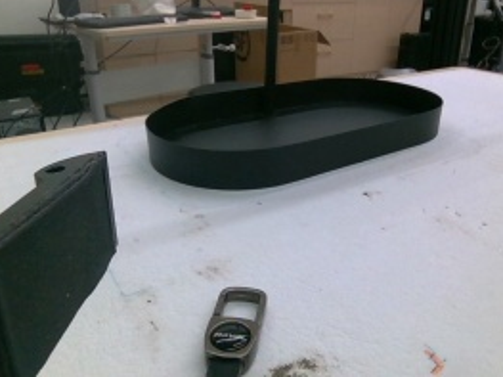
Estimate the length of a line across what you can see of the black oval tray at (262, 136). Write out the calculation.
True size ≈ 25.4 cm
Edges: (149, 151), (439, 114)
Size in the image = √((439 - 149)² + (151 - 114)²) = 292 px
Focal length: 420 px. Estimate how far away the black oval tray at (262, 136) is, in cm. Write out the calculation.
Depth = focal length × true size / size in the image = 420 × 25.4 / 292 = 36.5 cm
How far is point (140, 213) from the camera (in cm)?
26.0
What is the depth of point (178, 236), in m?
0.236
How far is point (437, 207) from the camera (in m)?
0.270
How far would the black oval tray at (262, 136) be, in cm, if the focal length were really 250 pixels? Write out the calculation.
Depth = focal length × true size / size in the image = 250 × 25.4 / 292 = 21.7 cm
